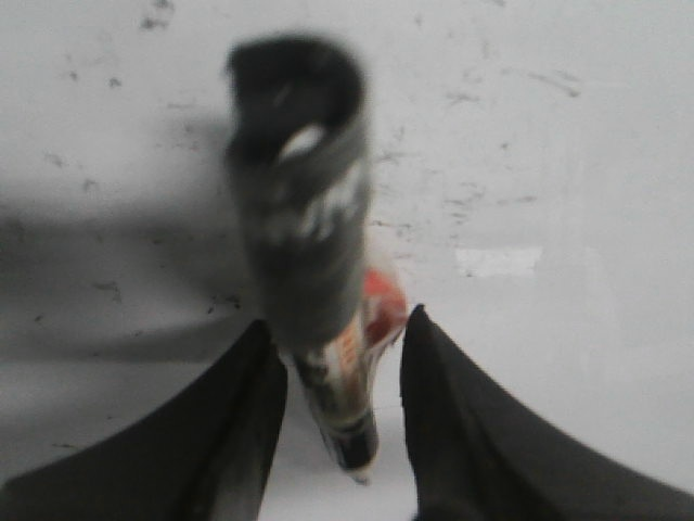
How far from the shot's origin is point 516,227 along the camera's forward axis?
0.127m

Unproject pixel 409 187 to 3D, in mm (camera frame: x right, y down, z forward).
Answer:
(14, -11, 119)

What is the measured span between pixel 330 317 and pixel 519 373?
81mm

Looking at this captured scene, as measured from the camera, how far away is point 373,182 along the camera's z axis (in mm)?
117

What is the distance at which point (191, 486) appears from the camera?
0.201 feet

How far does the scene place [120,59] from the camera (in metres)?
0.100

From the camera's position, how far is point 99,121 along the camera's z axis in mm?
106

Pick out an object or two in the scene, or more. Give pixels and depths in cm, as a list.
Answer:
- marker [326,359]: 10.7 cm

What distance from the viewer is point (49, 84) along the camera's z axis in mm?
102

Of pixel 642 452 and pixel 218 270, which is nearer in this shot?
pixel 218 270

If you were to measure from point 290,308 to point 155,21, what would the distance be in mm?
58

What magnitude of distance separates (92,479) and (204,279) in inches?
2.80

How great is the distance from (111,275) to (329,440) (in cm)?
6.5

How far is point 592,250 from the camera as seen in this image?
133 millimetres

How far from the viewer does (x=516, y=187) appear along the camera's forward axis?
0.396ft

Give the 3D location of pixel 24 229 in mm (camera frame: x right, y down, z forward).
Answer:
(-72, -2, 120)

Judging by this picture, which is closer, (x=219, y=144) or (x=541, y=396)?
(x=219, y=144)

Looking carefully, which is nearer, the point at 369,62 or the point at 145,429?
the point at 145,429
